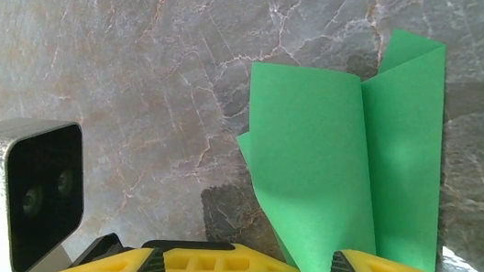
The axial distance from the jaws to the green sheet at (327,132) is 1.2 centimeters.
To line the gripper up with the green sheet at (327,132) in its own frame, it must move 3.3 centimeters up.
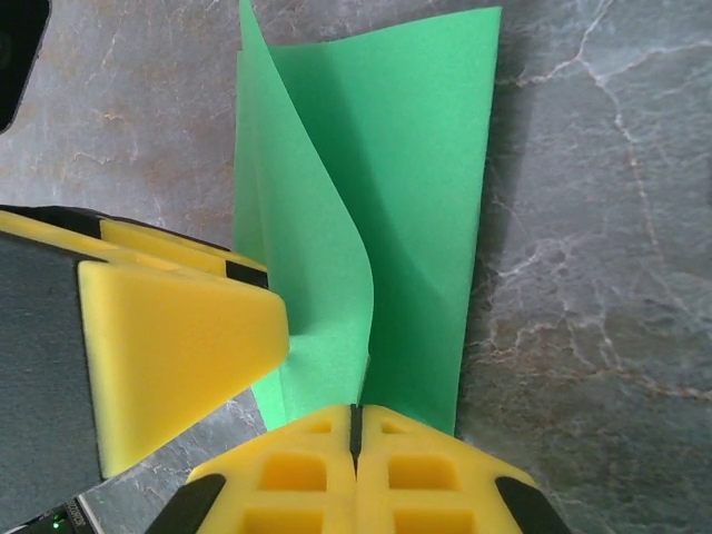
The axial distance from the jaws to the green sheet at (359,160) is 3.2 centimeters.
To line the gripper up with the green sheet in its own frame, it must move 5.0 centimeters up.
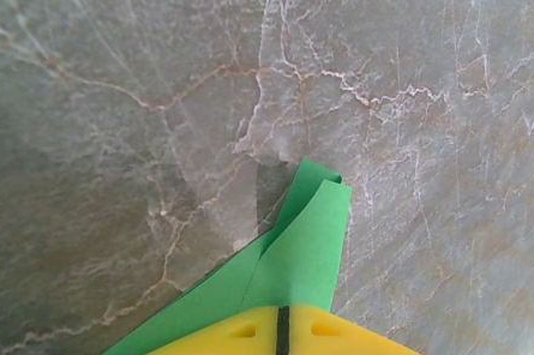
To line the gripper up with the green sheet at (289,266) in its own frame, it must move 1.4 centimeters up.
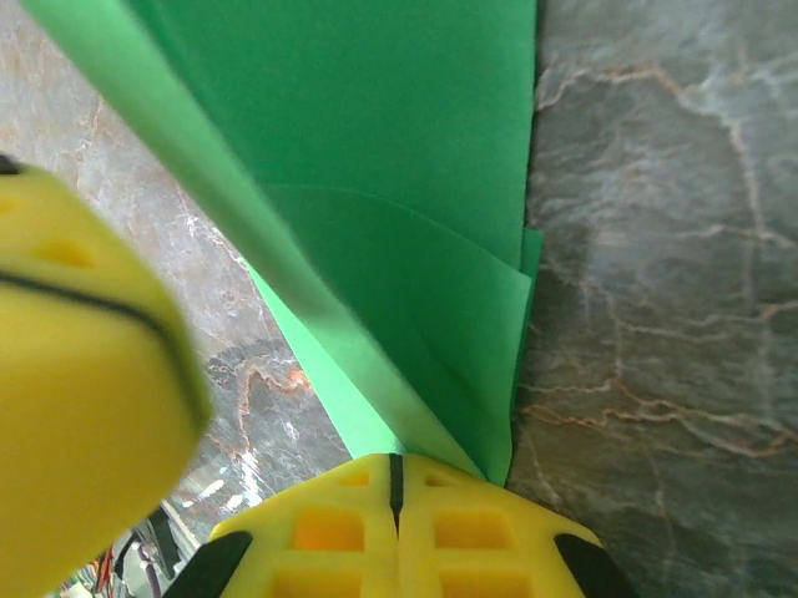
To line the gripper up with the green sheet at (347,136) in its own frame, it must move 6.4 centimeters up.
